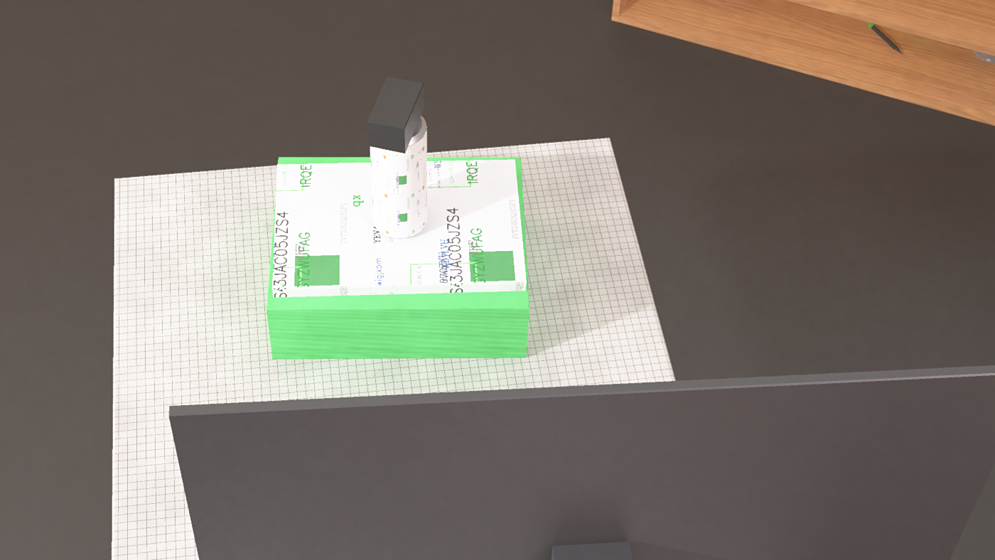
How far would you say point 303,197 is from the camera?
162.3cm

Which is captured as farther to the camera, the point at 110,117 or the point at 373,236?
the point at 110,117

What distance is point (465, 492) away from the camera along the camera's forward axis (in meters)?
1.092

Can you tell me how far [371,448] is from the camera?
3.426 ft

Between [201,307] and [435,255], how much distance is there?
0.254 meters

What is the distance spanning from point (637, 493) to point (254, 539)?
26.5 centimetres

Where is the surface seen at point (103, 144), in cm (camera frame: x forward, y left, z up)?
(279.8, 68.0, 23.4)

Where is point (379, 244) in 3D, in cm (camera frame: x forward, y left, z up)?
(158.6, 11.6, 3.5)

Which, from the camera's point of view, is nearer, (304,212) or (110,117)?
(304,212)

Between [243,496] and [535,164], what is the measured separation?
79.5cm

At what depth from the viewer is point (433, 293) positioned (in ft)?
5.129

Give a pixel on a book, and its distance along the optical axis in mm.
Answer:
(372, 262), 1570 mm

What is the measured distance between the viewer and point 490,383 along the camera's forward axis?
1.593 metres

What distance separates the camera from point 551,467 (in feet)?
3.536

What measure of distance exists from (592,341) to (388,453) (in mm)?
606

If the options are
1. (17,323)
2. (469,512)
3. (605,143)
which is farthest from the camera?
(17,323)

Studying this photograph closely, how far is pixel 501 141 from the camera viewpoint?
2.833 meters

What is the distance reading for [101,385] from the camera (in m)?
2.464
